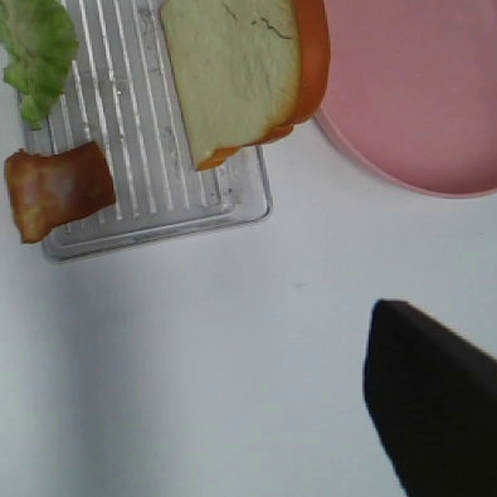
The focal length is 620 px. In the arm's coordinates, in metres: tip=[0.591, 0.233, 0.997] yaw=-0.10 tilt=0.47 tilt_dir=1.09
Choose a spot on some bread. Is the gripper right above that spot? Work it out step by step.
Bread: at (245, 32)
Where the gripper would land: (69, 263)
Offset right in the picture ≈ 0.079 m
Offset up in the picture ≈ 0.122 m
Picture right, in the arm's axes = (cos(yaw), sin(yaw)) = (cos(-0.10), sin(-0.10)) = (0.995, -0.100)
Picture up, in the arm's axes = (-sin(yaw), cos(yaw)) = (0.100, 0.995)
Move = offset right × picture right + offset up × picture up = 0.079 × (0.995, -0.100) + 0.122 × (0.100, 0.995) = (0.091, 0.113) m
New position = tip + move = (0.591, 0.233) + (0.091, 0.113) = (0.682, 0.346) m
Length of the move = √(0.091² + 0.113²) = 0.145 m
Lined up (within 0.02 m)? 0.145 ≥ 0.02, so no
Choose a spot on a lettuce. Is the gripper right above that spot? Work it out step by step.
Lettuce: at (33, 28)
Where the gripper would land: (69, 263)
Offset right in the picture ≈ -0.025 m
Offset up in the picture ≈ 0.142 m
Picture right, in the arm's axes = (cos(yaw), sin(yaw)) = (cos(-0.10), sin(-0.10)) = (0.995, -0.100)
Picture up, in the arm's axes = (-sin(yaw), cos(yaw)) = (0.100, 0.995)
Move = offset right × picture right + offset up × picture up = -0.025 × (0.995, -0.100) + 0.142 × (0.100, 0.995) = (-0.011, 0.144) m
New position = tip + move = (0.591, 0.233) + (-0.011, 0.144) = (0.580, 0.377) m
Length of the move = √((-0.011)² + 0.144²) = 0.144 m
Lined up (within 0.02 m)? 0.144 ≥ 0.02, so no
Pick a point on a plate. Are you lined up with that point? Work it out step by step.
Plate: at (444, 101)
Where the gripper would land: (69, 263)
Offset right in the picture ≈ 0.257 m
Offset up in the picture ≈ 0.113 m
Picture right, in the arm's axes = (cos(yaw), sin(yaw)) = (cos(-0.10), sin(-0.10)) = (0.995, -0.100)
Picture up, in the arm's axes = (-sin(yaw), cos(yaw)) = (0.100, 0.995)
Move = offset right × picture right + offset up × picture up = 0.257 × (0.995, -0.100) + 0.113 × (0.100, 0.995) = (0.267, 0.087) m
New position = tip + move = (0.591, 0.233) + (0.267, 0.087) = (0.858, 0.320) m
Length of the move = √(0.267² + 0.087²) = 0.281 m
Lined up (within 0.02 m)? 0.281 ≥ 0.02, so no
